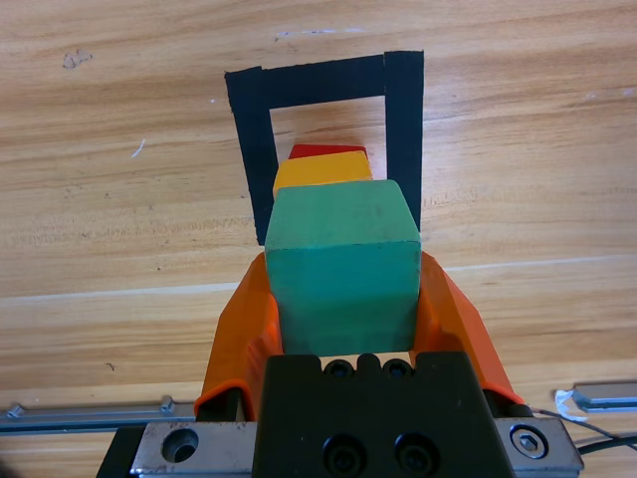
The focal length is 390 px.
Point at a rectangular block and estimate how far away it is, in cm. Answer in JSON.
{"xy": [343, 241], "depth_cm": 10.5}
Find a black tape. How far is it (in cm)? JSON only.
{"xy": [394, 74], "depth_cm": 20.1}
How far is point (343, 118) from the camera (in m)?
0.213
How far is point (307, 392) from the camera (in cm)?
7.3
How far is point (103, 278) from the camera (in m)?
0.269
